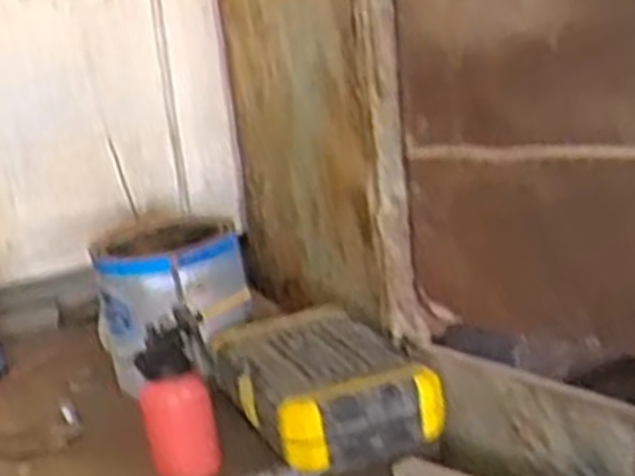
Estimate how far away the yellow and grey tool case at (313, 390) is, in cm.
98.5
